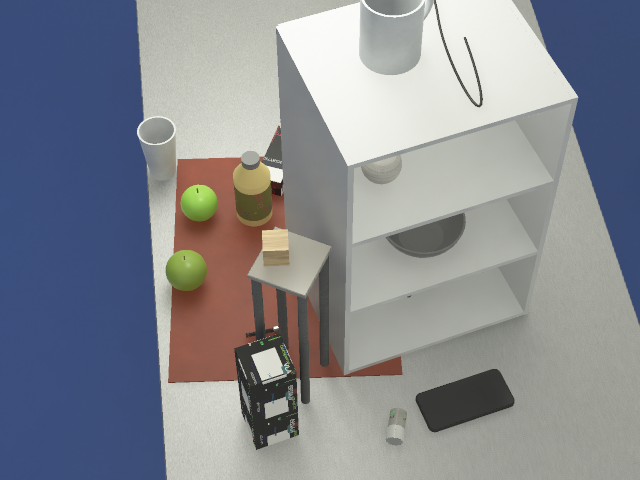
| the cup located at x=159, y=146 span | 0.1 m |
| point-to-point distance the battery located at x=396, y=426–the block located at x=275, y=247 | 0.4 m |
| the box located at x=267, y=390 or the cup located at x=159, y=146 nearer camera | the box |
